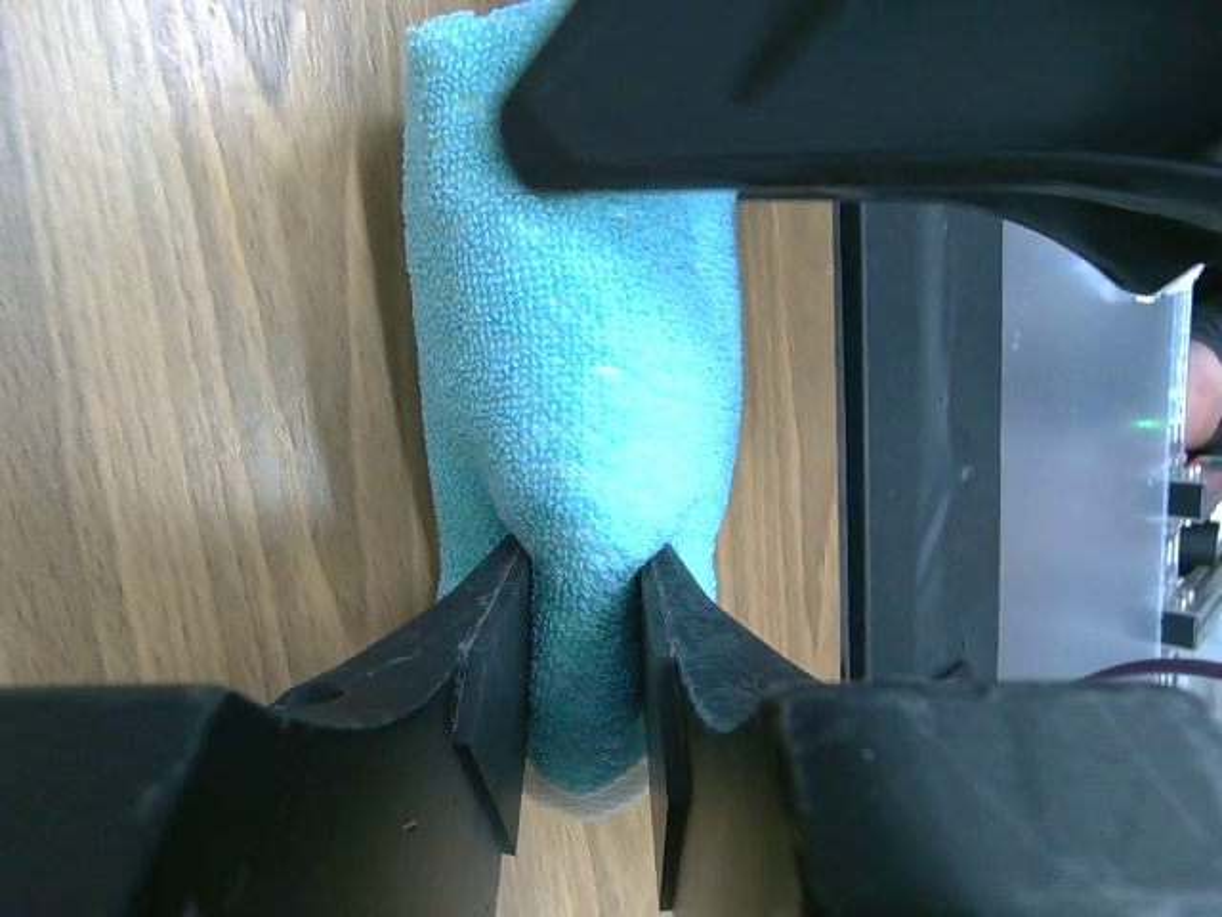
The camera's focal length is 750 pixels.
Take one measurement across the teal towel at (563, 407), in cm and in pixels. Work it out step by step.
Actual span: about 5.4 cm
Edge pixels: (424, 418), (739, 394)
Apparent span = sqrt((739 - 424)^2 + (418 - 394)^2) = 316 px
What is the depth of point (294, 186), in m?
0.131
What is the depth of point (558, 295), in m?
0.109
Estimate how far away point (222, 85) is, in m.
0.122
